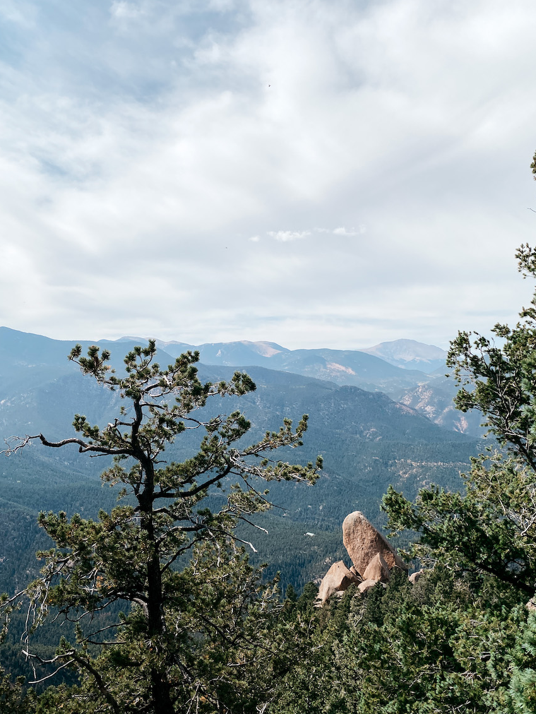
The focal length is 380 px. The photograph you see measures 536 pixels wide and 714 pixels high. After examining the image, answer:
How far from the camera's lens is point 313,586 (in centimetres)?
6154

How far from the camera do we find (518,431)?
1115 cm

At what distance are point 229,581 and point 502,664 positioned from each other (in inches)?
332

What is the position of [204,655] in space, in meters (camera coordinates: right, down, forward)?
(-1.74, 8.31, 10.49)

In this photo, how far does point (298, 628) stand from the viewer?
15.9m

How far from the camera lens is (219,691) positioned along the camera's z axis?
966 cm

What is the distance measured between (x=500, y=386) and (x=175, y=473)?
34.2 ft

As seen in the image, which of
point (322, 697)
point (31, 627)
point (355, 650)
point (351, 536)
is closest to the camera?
point (31, 627)

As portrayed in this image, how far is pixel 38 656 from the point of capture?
845cm

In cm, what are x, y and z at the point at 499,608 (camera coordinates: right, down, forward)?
(671, 734, 1066)

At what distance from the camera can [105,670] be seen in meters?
10.5

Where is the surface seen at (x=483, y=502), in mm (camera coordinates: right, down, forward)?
(6520, 4443, 11248)

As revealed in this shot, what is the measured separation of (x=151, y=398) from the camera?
35.3 feet

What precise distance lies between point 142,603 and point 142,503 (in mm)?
2910

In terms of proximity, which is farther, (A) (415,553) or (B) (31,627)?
(A) (415,553)

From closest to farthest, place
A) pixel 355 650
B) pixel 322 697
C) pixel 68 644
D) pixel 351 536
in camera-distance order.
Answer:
pixel 68 644 < pixel 355 650 < pixel 322 697 < pixel 351 536

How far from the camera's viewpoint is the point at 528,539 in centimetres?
976

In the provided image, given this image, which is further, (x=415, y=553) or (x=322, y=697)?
(x=322, y=697)

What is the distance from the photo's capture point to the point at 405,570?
62689 millimetres

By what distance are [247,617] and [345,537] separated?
218ft

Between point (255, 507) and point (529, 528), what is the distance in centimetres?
722

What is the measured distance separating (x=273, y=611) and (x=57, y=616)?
7.98m
